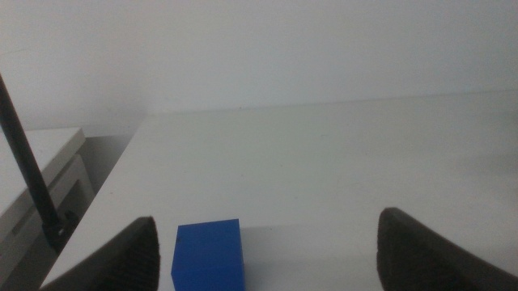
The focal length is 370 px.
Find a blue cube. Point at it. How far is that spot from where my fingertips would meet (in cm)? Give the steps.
Where the fingertips would meet: at (270, 241), depth ~ 11.9 cm
Blue cube: at (208, 255), depth ~ 27.8 cm
Forward = object depth - fingertip depth = 27.8 - 11.9 = 15.9 cm
Right of the fingertips ~ -4.2 cm
Down from the fingertips ~ 5.2 cm
Straight-line distance = sqrt(forward**2 + right**2 + down**2) = sqrt(15.9**2 + (-4.2)**2 + 5.2**2) = 17.2 cm
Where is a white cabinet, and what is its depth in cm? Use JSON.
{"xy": [58, 152], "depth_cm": 55.9}
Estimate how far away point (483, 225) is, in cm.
35.2
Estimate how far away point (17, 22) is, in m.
0.585
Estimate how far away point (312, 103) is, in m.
0.653
